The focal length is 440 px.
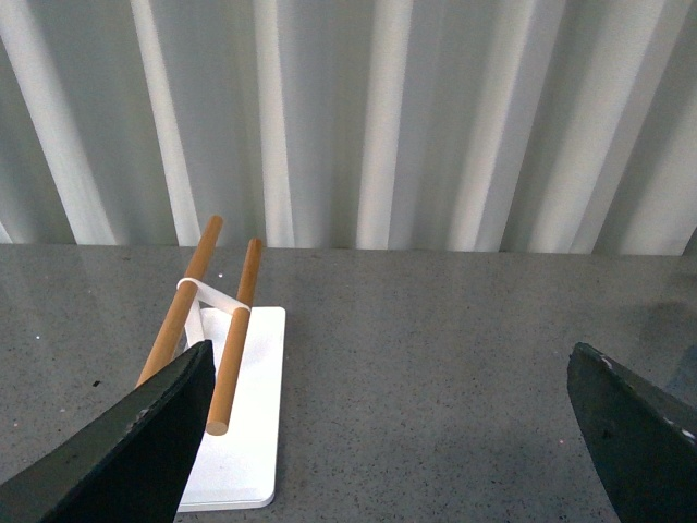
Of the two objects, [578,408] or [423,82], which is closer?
[578,408]

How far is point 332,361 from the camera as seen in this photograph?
0.49m

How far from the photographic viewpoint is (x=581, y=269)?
0.69 m

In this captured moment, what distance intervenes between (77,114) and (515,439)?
25.70 inches

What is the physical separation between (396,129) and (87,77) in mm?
410

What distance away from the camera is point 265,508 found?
0.34m

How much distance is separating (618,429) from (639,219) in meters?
0.79

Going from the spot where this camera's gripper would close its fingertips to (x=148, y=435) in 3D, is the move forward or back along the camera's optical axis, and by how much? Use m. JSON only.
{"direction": "back", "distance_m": 0.030}

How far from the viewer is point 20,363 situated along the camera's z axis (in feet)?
1.52

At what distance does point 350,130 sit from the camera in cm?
62.0

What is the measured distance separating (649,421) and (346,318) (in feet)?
1.58

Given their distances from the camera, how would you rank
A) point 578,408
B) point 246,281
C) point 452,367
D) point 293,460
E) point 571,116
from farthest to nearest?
point 571,116
point 452,367
point 246,281
point 293,460
point 578,408

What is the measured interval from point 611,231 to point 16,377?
86.9 centimetres

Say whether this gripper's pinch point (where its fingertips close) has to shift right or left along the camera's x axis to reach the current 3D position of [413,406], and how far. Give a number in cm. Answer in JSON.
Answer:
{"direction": "right", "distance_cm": 5.6}

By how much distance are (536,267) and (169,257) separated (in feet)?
1.88

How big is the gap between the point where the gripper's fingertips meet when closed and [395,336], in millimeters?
433

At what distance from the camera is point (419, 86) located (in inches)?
22.39

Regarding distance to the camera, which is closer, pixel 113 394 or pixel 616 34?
pixel 113 394

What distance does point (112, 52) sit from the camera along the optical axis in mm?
558

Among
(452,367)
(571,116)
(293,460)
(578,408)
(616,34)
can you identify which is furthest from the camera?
(571,116)

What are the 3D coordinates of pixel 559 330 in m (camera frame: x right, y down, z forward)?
(0.269, 0.080, 0.551)

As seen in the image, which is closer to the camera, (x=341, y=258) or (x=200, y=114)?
(x=200, y=114)

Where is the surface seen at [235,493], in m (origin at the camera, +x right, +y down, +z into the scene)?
(-0.091, 0.182, 0.348)

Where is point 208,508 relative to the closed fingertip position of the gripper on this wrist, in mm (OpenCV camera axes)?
(-119, 167, 236)

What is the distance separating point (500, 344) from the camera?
52.3 cm

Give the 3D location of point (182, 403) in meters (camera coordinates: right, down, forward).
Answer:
(-0.032, 0.026, 0.083)

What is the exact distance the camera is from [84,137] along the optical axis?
1.925 ft
